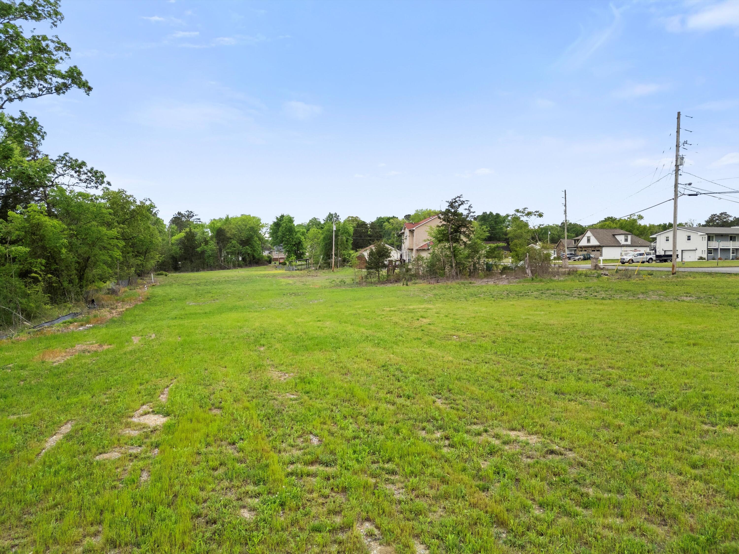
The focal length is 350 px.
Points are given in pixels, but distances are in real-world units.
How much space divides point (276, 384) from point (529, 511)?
483 centimetres

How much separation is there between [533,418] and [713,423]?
2321mm

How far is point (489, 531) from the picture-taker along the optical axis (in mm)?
3014

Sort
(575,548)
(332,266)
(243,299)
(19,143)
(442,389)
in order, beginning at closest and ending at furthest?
(575,548)
(442,389)
(19,143)
(243,299)
(332,266)

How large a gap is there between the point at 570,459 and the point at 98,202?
956 inches

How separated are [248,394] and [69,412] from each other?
110 inches

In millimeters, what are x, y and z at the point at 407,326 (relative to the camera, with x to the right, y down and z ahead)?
(1279, 1699, 11844)

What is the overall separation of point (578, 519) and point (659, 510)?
79 centimetres

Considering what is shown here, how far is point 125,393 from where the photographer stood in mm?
6480

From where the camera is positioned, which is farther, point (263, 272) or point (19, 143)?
point (263, 272)

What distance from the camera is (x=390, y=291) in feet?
78.0

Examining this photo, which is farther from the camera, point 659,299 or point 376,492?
point 659,299

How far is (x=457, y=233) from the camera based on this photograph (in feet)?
96.1

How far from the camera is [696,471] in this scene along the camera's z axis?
371 cm

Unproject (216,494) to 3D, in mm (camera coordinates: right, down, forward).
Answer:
(-1574, 2239, 3574)

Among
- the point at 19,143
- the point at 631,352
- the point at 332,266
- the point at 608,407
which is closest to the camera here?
the point at 608,407

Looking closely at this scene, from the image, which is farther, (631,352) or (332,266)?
(332,266)

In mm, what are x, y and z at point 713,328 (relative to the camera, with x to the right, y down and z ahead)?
(9591, 1432, 9695)

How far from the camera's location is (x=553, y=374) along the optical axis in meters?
6.83

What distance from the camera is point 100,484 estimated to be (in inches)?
148

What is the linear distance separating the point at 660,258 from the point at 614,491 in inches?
2000

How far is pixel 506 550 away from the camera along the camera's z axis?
111 inches

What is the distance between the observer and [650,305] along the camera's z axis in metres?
13.8
